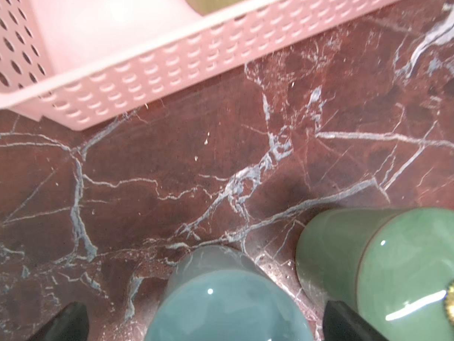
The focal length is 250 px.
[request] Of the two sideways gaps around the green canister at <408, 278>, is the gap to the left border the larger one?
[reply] Yes
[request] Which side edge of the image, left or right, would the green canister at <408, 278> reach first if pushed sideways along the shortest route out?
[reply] Right
